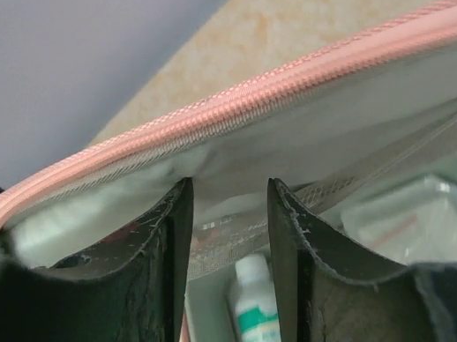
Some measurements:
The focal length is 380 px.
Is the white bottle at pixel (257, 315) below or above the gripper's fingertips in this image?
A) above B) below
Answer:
B) below
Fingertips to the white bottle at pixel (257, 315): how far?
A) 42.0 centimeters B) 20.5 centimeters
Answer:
B) 20.5 centimeters
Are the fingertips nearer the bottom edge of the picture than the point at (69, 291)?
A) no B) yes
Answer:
A) no
